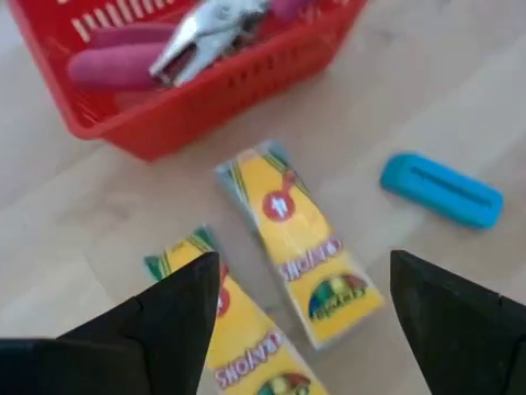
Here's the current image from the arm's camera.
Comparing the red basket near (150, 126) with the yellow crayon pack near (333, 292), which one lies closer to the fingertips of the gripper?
yellow crayon pack
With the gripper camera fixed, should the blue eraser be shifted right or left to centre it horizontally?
left
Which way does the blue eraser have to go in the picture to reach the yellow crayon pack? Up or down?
down
